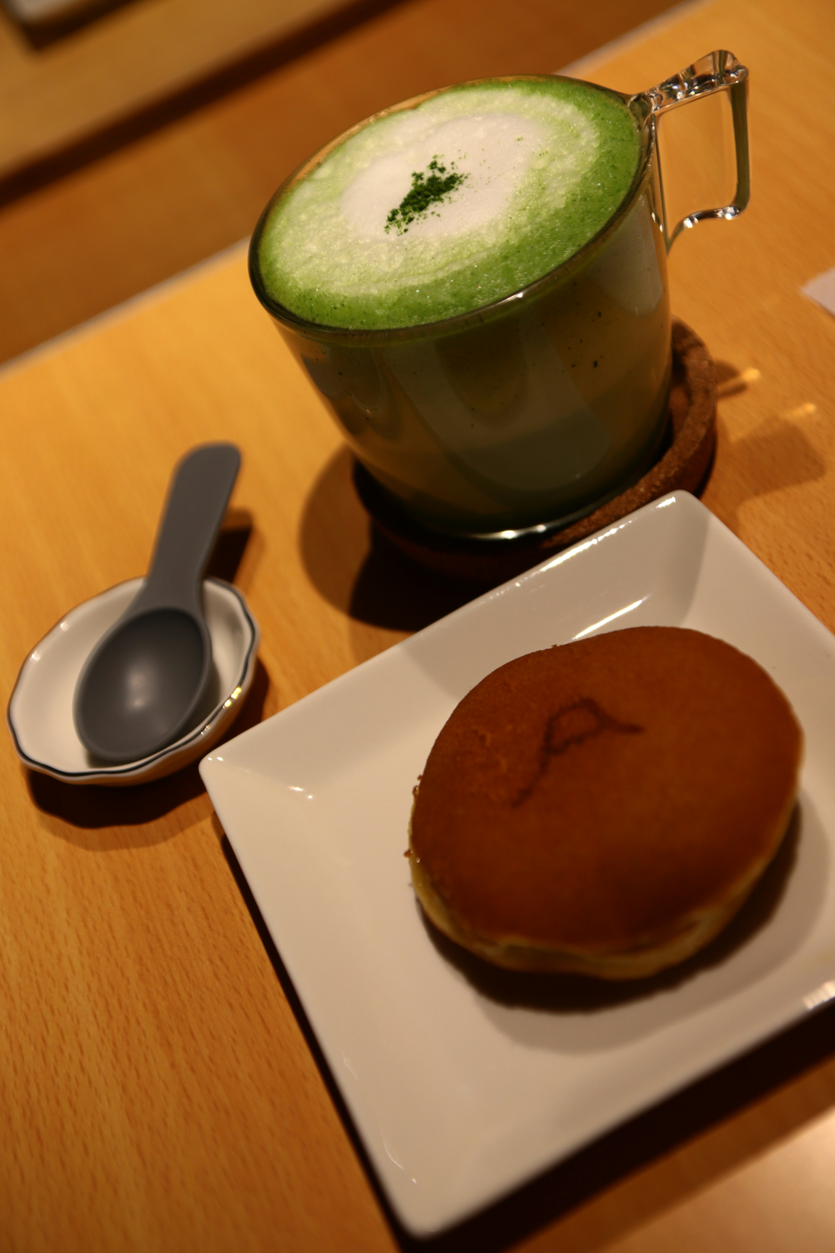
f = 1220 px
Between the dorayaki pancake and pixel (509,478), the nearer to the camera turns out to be the dorayaki pancake.
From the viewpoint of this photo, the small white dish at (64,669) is 0.34 metres away.
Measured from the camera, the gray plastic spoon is 0.33 metres away.
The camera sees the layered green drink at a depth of 0.26 metres.
